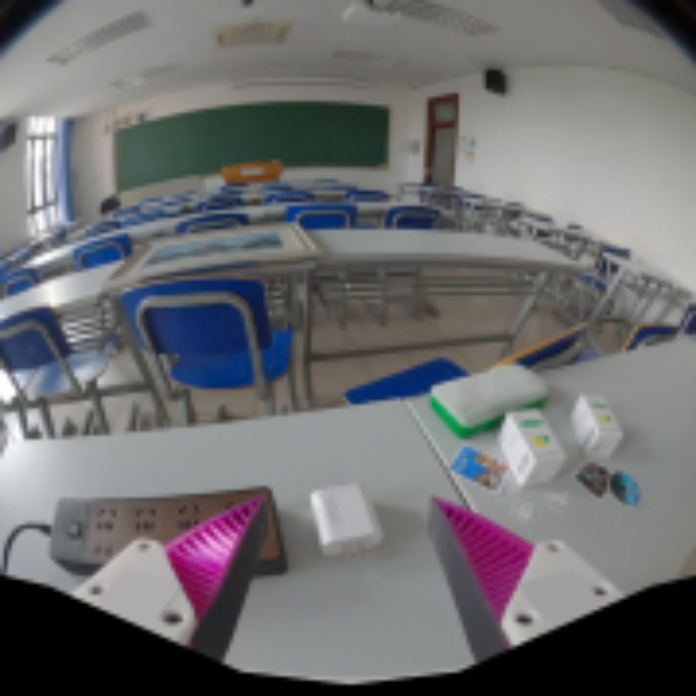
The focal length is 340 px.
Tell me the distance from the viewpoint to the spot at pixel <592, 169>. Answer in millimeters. ~2657 millimeters.
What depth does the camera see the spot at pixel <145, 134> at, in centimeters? ~443.6 centimeters.
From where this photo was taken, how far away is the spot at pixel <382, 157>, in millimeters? ~6152 millimeters.
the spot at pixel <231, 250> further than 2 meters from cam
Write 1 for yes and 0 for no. 0
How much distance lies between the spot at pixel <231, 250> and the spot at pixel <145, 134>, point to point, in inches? ~241.9 inches.
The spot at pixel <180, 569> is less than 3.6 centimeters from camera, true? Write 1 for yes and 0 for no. 0
